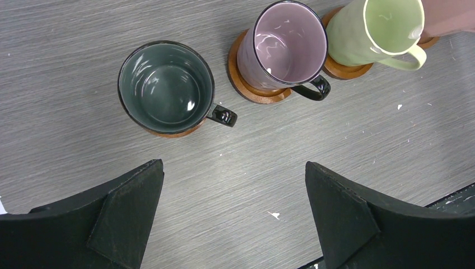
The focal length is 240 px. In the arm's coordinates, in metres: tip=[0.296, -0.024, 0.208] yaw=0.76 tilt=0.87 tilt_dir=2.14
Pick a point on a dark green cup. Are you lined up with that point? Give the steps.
Dark green cup: at (165, 83)
Where the gripper would land if lowered vertically: (204, 146)
Gap right in the image ≈ -0.052 m
Gap up in the image ≈ 0.081 m
Image right, in the arm's axes = (cos(yaw), sin(yaw)) = (cos(0.76), sin(0.76)) = (0.725, 0.689)
Image up, in the arm's axes = (-sin(yaw), cos(yaw)) = (-0.689, 0.725)
Move = gap right · image right + gap up · image up = -0.052 · (0.725, 0.689) + 0.081 · (-0.689, 0.725) = (-0.094, 0.023) m
New position = tip + move = (0.296, -0.024) + (-0.094, 0.023) = (0.202, -0.001) m
Length of the move = √((-0.094)² + 0.023²) = 0.097 m
Lined up (within 0.02 m)? 0.097 ≥ 0.02, so no
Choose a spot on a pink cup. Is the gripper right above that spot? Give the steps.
Pink cup: at (284, 44)
Where the gripper would land if lowered vertically: (204, 146)
Gap right in the image ≈ 0.107 m
Gap up in the image ≈ 0.141 m
Image right, in the arm's axes = (cos(yaw), sin(yaw)) = (cos(0.76), sin(0.76)) = (0.725, 0.689)
Image up, in the arm's axes = (-sin(yaw), cos(yaw)) = (-0.689, 0.725)
Move = gap right · image right + gap up · image up = 0.107 · (0.725, 0.689) + 0.141 · (-0.689, 0.725) = (-0.020, 0.176) m
New position = tip + move = (0.296, -0.024) + (-0.020, 0.176) = (0.276, 0.152) m
Length of the move = √((-0.020)² + 0.176²) = 0.177 m
Lined up (within 0.02 m)? 0.177 ≥ 0.02, so no
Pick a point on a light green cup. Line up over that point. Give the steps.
Light green cup: at (375, 28)
Where the gripper would land if lowered vertically: (204, 146)
Gap right in the image ≈ 0.231 m
Gap up in the image ≈ 0.164 m
Image right, in the arm's axes = (cos(yaw), sin(yaw)) = (cos(0.76), sin(0.76)) = (0.725, 0.689)
Image up, in the arm's axes = (-sin(yaw), cos(yaw)) = (-0.689, 0.725)
Move = gap right · image right + gap up · image up = 0.231 · (0.725, 0.689) + 0.164 · (-0.689, 0.725) = (0.054, 0.278) m
New position = tip + move = (0.296, -0.024) + (0.054, 0.278) = (0.350, 0.254) m
Length of the move = √(0.054² + 0.278²) = 0.283 m
Lined up before moving (within 0.02 m)? 0.283 ≥ 0.02, so no
